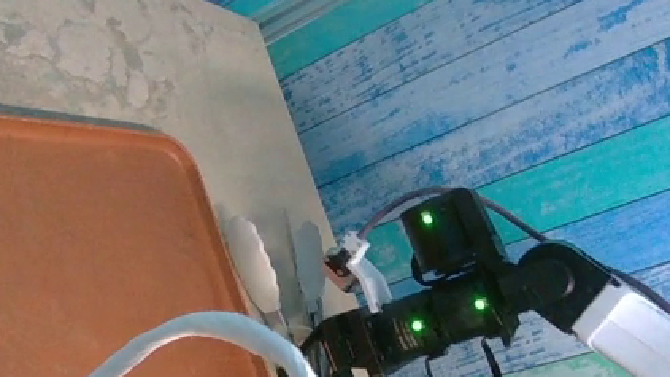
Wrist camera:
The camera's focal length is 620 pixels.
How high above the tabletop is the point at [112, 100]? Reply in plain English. The point at [112, 100] is 0.0 centimeters above the tabletop.
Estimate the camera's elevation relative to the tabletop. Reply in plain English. The camera is 29.8 centimeters above the tabletop.
